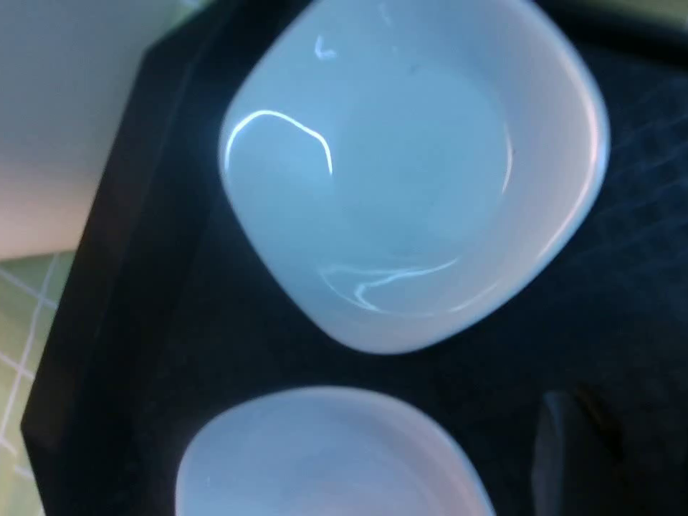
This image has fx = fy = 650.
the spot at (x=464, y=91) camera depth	24.1 centimetres.
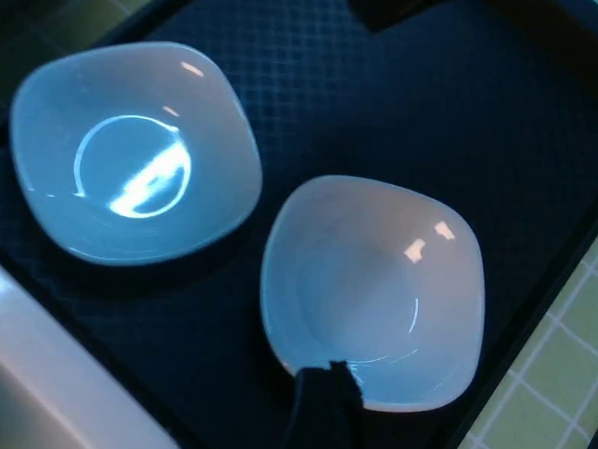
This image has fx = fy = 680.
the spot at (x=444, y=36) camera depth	49.3 centimetres.
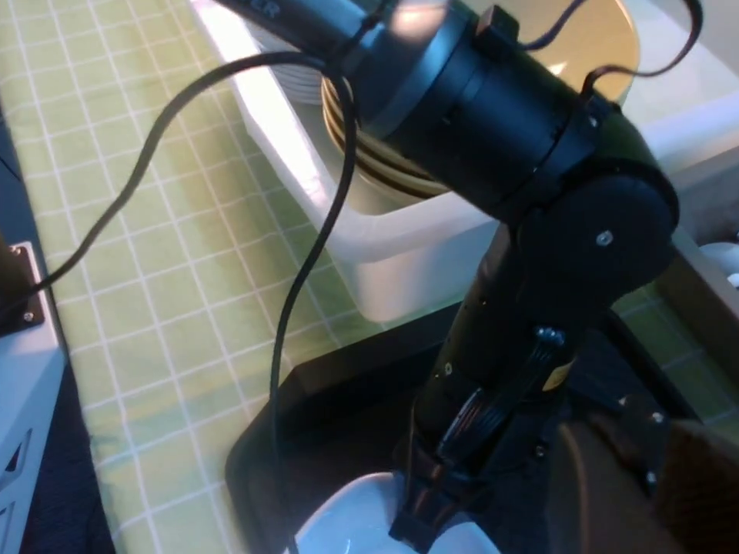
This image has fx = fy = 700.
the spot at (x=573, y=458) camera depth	9.6 centimetres.
